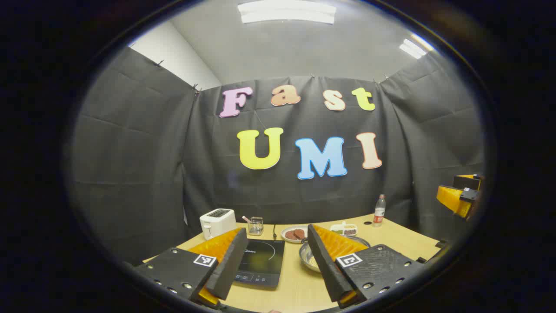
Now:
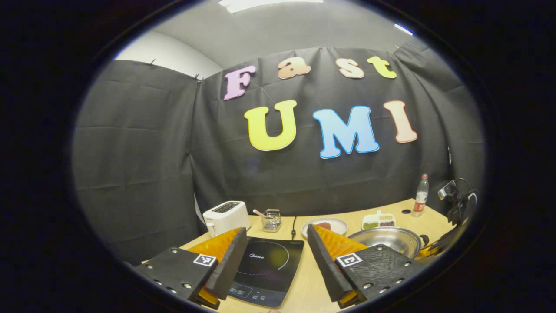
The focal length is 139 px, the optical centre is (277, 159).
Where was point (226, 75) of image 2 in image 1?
[224, 92]
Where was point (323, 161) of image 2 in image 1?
[299, 181]
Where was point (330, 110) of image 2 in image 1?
[310, 140]
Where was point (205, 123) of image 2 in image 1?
[199, 135]
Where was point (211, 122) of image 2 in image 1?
[205, 136]
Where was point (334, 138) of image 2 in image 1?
[310, 163]
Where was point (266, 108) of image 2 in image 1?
[256, 132]
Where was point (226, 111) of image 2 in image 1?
[221, 128]
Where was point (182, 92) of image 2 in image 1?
[180, 100]
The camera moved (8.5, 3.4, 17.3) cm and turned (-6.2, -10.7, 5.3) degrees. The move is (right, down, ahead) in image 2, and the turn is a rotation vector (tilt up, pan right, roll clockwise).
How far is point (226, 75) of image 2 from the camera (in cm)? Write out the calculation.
In image 1: (224, 92)
Lens distortion: too large to triangulate
Estimated depth ≈ 103.0 cm
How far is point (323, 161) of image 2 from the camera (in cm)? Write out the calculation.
In image 1: (299, 181)
Lens distortion: small
Corrected for the turn = (299, 181) rotated by (6.2, 10.7, -5.3) degrees = (328, 163)
Disparity in x = 328 - 323 = 5 px, too small to triangulate
Estimated depth ≈ 77.5 cm
